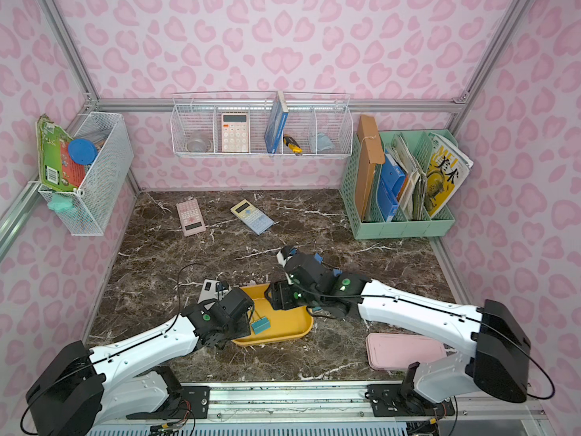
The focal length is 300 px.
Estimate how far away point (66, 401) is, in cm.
40.7
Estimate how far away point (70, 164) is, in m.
0.76
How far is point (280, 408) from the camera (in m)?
0.74
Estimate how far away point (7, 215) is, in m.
0.64
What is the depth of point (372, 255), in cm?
102.7
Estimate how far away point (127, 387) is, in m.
0.55
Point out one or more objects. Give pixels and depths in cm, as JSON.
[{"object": "yellow black toy", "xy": [289, 141], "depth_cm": 97.6}, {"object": "clear glass bowl", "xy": [196, 146], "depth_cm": 98.4}, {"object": "blue round lid", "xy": [83, 152], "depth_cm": 76.4}, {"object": "yellow magazine", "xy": [449, 166], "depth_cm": 98.8}, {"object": "brown clipboard folder", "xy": [371, 154], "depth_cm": 85.1}, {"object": "green card package", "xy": [57, 171], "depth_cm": 70.7}]
